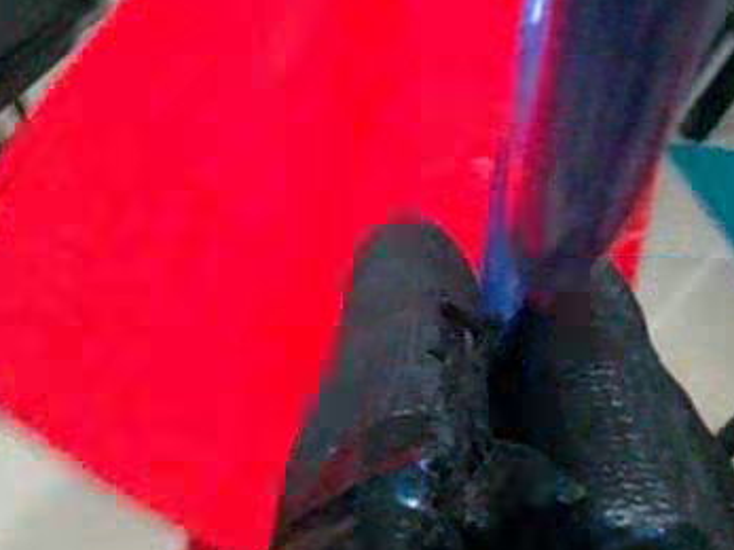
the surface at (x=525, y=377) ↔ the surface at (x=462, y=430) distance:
11 mm
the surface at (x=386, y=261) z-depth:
75 mm
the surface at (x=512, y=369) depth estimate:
74 mm
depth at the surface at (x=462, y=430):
62 mm
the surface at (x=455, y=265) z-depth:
76 mm
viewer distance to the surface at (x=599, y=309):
72 mm
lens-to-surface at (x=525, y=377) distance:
71 mm
